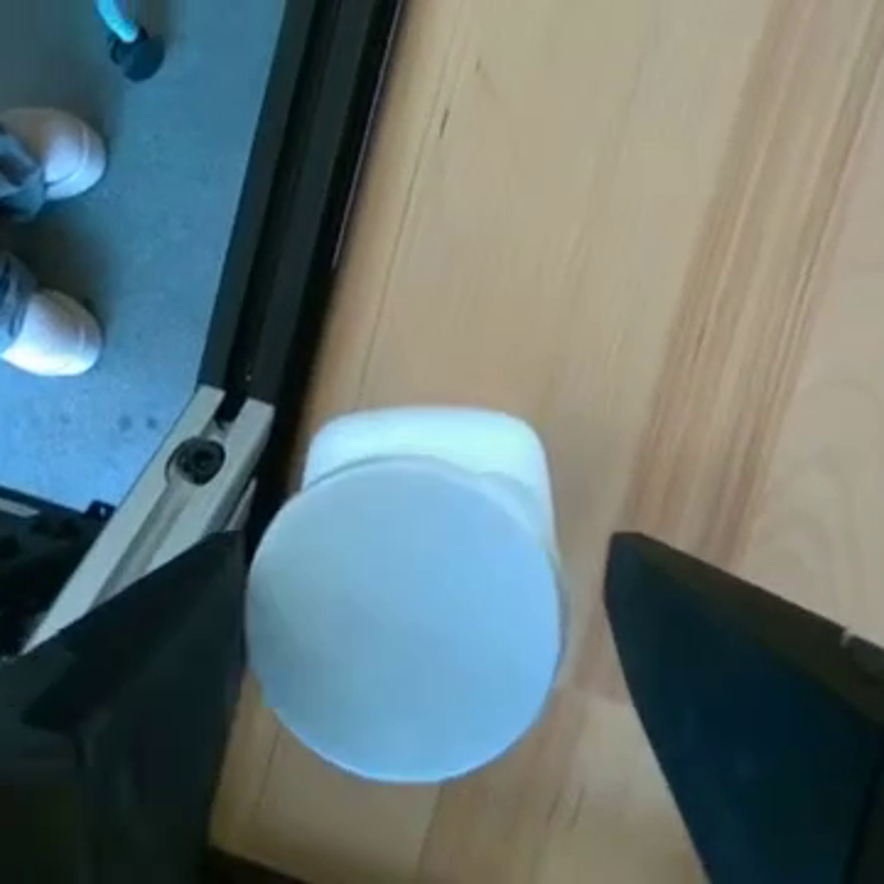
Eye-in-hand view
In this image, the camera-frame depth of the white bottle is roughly 8.5 cm.
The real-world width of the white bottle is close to 3.4 cm.
